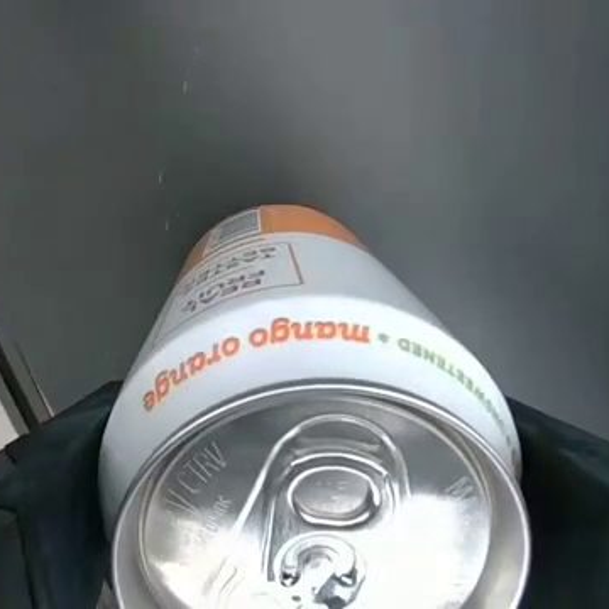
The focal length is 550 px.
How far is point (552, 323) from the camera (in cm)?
23.2
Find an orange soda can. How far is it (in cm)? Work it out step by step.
Location: (288, 366)
Edge pixels: (114, 406), (508, 406)
Size in pixels = 508 - 114 = 394 px
Physical size ≈ 6.3 cm
Distance = focal length * physical size / size in pixels = 550 * 6.3 / 394 = 8.8 cm
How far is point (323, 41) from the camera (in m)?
0.211
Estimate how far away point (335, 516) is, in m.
0.091
